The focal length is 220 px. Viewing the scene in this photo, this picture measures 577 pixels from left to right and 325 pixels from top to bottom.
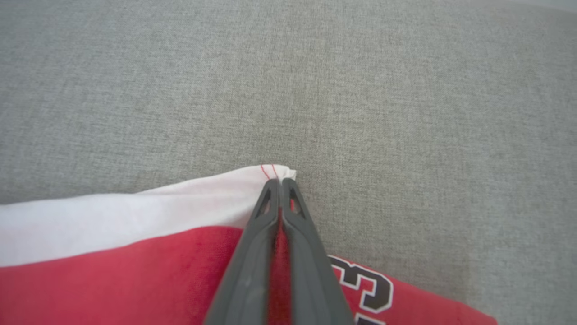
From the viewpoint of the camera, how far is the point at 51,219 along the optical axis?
0.330 feet

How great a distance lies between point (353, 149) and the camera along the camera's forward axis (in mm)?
112

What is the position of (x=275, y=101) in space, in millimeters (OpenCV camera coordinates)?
(-6, -32, 119)

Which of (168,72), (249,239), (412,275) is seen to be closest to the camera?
(249,239)

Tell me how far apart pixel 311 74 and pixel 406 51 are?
2.40 inches

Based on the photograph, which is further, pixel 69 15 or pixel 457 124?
pixel 69 15

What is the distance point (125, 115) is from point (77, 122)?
0.03m

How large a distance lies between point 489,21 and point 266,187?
0.19m

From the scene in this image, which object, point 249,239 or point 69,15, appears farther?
point 69,15

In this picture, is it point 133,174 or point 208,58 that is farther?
point 208,58

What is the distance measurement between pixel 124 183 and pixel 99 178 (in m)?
0.01

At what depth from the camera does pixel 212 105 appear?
118 millimetres

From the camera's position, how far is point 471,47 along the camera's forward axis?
13.4cm

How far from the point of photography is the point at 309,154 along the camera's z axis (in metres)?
0.11

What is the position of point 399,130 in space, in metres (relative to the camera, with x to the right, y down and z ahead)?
(0.059, -0.016, 0.116)

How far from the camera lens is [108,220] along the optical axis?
10.2 cm

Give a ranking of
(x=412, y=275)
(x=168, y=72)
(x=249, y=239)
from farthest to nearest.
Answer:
(x=168, y=72), (x=412, y=275), (x=249, y=239)

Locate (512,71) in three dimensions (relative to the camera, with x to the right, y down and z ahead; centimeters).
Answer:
(13.9, -5.5, 12.9)

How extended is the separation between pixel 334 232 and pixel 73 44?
0.19 m

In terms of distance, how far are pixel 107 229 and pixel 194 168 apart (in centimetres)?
4.9

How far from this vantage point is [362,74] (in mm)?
125

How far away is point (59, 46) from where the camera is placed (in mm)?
130

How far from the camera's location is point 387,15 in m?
0.14
